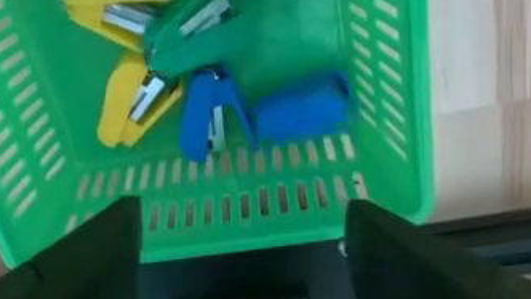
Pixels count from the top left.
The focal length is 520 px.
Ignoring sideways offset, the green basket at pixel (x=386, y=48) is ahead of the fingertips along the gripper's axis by 6.5 centimetres.
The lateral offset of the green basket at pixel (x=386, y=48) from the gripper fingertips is 4.9 centimetres to the right.
